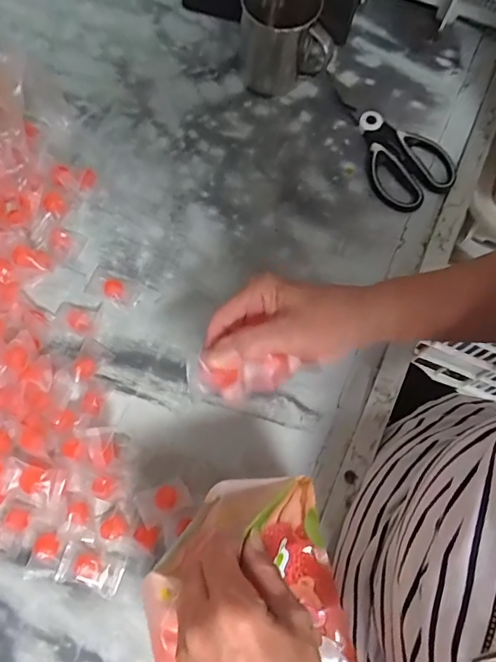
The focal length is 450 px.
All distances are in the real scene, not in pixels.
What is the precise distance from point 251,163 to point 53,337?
0.289 m

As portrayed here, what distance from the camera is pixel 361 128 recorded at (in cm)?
54.8

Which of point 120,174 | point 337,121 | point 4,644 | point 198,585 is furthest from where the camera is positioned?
point 337,121

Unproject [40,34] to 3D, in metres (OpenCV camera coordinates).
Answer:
(-0.251, -0.349, 0.575)

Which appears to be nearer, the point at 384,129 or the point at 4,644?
the point at 4,644

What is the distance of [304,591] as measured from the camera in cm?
33.4

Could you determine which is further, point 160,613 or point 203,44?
point 203,44

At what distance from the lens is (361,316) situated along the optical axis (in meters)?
0.319

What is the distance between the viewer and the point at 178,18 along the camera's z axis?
1.967 ft

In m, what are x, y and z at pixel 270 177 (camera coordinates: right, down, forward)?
(0.022, -0.164, 0.528)

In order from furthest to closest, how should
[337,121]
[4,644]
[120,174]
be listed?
1. [337,121]
2. [120,174]
3. [4,644]

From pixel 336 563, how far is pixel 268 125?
0.468m

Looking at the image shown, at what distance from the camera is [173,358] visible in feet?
1.437

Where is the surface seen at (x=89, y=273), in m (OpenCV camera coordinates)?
(-0.165, -0.057, 0.466)

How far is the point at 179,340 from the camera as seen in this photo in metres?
0.447

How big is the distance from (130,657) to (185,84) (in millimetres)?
597

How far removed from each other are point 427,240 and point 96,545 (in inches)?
17.69

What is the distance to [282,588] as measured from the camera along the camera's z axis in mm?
245

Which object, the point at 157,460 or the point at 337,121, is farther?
the point at 337,121

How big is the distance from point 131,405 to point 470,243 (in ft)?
1.611

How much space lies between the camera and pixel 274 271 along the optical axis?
1.596 ft

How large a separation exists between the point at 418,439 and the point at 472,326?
4.29 inches

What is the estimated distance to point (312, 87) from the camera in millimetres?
569
